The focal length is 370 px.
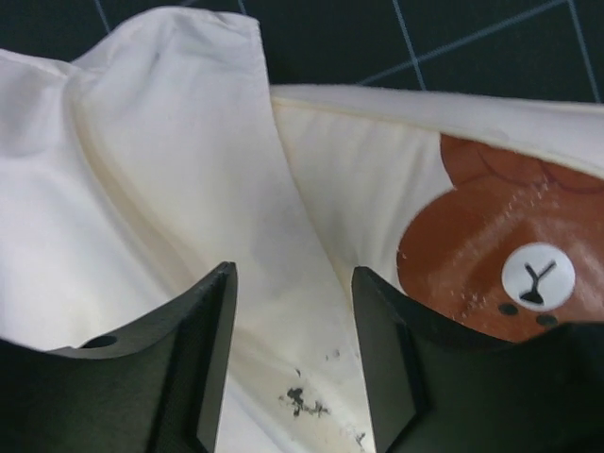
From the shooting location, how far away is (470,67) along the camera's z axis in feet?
0.842

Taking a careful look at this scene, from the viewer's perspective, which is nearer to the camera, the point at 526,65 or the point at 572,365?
the point at 572,365

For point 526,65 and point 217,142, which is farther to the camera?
point 526,65

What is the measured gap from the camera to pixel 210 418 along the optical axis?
10.9 centimetres

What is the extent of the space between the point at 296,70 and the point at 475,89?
12.8 cm

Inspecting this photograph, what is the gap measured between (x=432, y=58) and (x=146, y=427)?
276mm

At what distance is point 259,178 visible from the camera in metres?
0.194

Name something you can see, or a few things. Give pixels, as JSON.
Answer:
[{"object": "pillow", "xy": [359, 179]}]

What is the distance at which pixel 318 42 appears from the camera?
0.270 metres

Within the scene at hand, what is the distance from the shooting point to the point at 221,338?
0.122 meters

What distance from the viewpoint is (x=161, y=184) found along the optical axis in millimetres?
204

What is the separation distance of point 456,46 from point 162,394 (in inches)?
10.97

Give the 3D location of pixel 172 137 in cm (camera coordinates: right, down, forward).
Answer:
(-7.0, -4.9, 19.9)

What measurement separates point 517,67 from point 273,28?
0.175 metres

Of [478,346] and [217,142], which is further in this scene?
[217,142]

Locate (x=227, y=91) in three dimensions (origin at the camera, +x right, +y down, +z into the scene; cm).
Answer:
(-3.9, -7.2, 19.3)

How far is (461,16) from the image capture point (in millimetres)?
253

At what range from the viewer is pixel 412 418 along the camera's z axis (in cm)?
7.5
